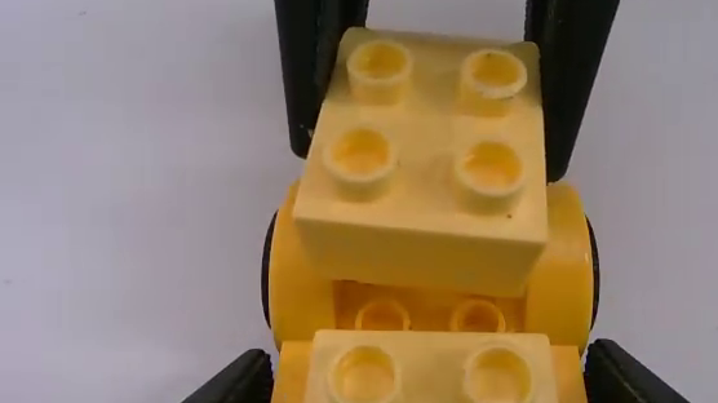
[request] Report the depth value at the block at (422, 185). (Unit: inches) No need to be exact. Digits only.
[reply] 3
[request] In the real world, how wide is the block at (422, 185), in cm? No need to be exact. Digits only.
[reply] 3
